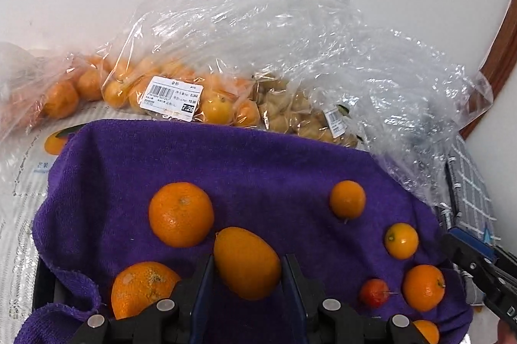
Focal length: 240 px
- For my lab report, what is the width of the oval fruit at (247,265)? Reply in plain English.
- It measures about 1.5 inches.
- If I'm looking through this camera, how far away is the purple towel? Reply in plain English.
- 7.7 inches or so.
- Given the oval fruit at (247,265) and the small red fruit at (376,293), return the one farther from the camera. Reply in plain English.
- The small red fruit is further.
